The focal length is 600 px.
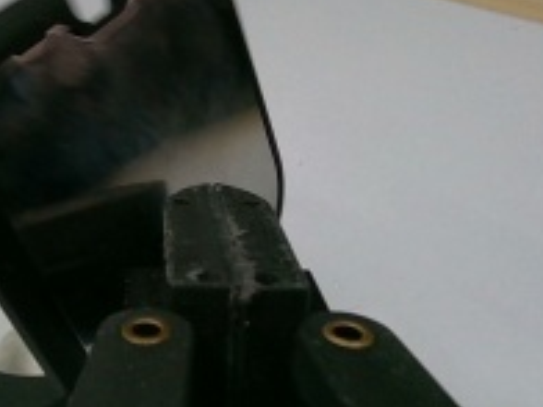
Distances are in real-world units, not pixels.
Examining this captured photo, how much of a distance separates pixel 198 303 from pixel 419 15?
404 millimetres

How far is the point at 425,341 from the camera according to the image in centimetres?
23.4

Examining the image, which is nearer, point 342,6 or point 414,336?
point 414,336

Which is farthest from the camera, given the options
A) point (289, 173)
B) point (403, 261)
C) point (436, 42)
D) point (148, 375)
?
point (436, 42)

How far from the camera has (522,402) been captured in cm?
21.7

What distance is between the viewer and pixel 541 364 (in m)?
0.228

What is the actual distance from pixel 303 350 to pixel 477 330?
183mm

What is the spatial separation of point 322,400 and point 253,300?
1.6 centimetres

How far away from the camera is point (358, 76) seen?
379 mm

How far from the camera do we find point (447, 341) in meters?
0.234

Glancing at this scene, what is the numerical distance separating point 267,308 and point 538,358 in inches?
7.14

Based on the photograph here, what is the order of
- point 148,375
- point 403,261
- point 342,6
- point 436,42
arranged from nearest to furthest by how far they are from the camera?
point 148,375, point 403,261, point 436,42, point 342,6

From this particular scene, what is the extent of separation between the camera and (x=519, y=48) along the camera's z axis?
1.309 feet

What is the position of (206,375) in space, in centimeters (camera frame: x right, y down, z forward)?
(-0.9, 2.2, 7.9)

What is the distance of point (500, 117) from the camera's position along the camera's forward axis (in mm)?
342

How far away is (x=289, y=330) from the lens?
0.080m

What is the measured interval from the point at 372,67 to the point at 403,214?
0.134 m

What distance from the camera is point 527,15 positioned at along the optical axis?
46.8 cm

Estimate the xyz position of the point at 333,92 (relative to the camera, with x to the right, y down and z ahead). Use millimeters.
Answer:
(35, -65, 365)

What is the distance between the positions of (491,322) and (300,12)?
284 mm

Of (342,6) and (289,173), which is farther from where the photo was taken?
(342,6)

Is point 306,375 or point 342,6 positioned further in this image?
point 342,6

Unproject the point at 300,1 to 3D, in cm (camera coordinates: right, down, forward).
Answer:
(2.1, -15.3, 46.4)
